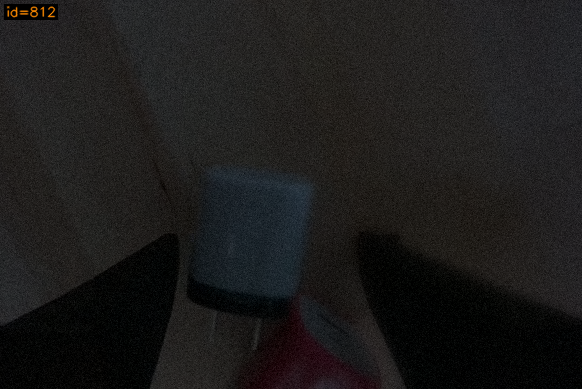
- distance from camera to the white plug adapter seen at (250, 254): 4 inches
